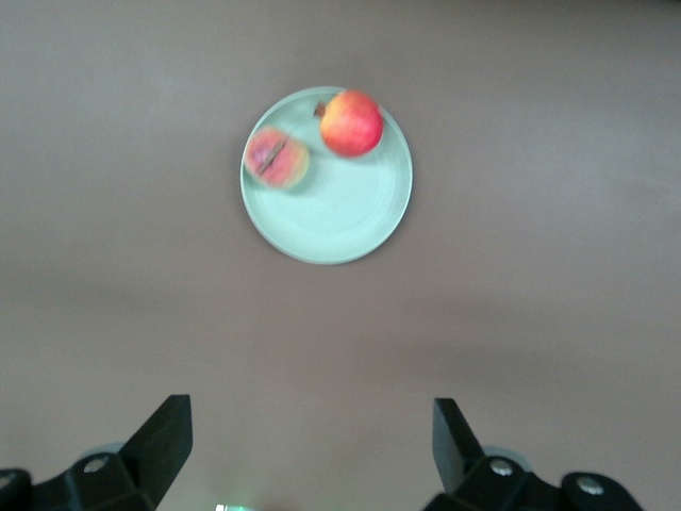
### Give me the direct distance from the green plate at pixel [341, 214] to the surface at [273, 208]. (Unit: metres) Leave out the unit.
0.09

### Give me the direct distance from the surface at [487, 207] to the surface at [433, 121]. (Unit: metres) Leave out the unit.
0.14

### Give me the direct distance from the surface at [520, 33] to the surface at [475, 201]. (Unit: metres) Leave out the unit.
0.23

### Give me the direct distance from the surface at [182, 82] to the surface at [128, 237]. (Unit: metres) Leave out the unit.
0.23

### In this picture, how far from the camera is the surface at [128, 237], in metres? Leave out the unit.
0.58

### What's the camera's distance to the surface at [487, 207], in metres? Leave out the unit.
0.58

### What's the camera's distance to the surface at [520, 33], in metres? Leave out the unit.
0.54

